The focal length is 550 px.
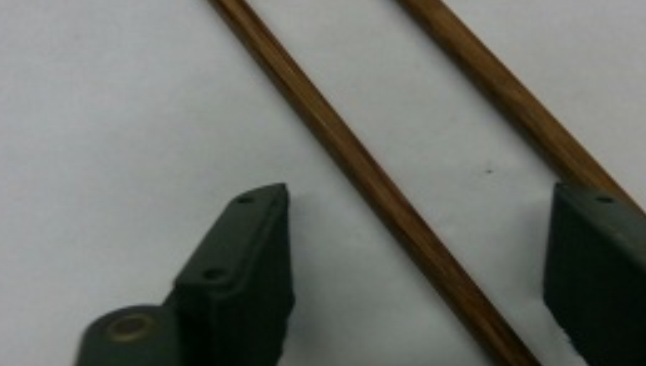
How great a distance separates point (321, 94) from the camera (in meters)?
0.111

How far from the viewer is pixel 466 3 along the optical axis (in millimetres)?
110

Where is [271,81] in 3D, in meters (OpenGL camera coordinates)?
(-0.010, 0.021, -0.112)

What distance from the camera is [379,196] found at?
0.108 meters

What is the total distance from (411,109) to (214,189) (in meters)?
0.043

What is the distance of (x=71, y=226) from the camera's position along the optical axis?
0.113 meters

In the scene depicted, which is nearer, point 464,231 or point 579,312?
point 579,312

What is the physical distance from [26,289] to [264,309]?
63 millimetres

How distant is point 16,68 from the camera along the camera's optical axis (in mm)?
117

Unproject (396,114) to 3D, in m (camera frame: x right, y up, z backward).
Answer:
(0.015, 0.014, -0.109)

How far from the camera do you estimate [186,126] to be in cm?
11.3

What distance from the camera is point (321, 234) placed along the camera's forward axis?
0.109 meters

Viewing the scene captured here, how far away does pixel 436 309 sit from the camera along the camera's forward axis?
0.346 ft

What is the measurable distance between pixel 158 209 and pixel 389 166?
47 millimetres

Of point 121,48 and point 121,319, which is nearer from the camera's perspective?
point 121,319

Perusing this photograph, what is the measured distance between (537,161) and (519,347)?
0.037 metres

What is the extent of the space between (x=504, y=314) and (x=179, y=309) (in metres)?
0.066

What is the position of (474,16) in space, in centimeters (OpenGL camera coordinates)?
(3.1, 3.4, -10.9)

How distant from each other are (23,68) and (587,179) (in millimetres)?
116

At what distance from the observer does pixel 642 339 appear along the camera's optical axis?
0.213ft

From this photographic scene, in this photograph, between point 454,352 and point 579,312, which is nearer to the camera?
point 579,312
